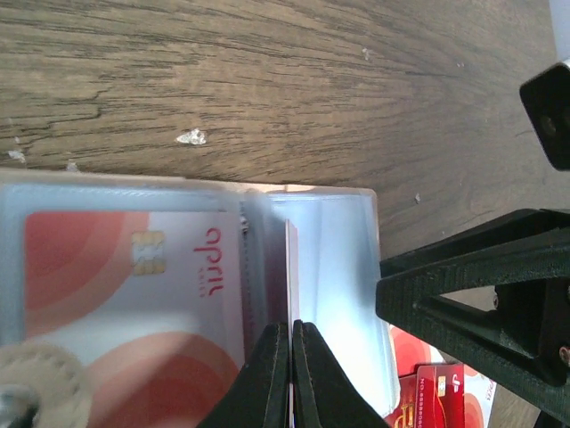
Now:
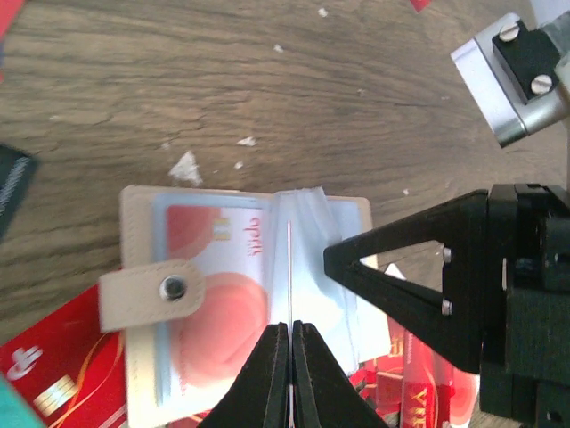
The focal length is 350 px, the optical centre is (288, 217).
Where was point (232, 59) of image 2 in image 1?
out of view
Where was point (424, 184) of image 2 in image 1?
[437, 183]
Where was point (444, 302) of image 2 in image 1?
moved
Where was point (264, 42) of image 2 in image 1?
out of view
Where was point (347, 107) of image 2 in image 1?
[348, 76]
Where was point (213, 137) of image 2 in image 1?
[125, 133]
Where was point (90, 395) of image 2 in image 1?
out of view
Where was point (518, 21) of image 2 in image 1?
moved
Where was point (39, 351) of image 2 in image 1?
out of view
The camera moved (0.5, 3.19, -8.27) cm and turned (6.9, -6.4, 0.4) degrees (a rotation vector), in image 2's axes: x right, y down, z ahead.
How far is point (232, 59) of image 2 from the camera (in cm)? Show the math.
Same point in image 1: out of view, so can't triangulate
Depth by eye ≈ 20.8 cm
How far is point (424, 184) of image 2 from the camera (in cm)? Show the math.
Same point in image 1: (437, 183)
Lens distortion: small
Without the rotation = (437, 183) rotated by (-6.9, 6.4, -0.4) degrees = (485, 223)
Disparity in x = 485 - 424 = 61 px
Pixels from centre = 485 - 288 = 197 px
Depth = (focal length × move right - pixels from centre × move ahead) / disparity = (350 × 0.5 - 197 × (-8.27)) / 61 = (175 - (-1629.19)) / 61 = 1804.19 / 61 = 29.6 cm
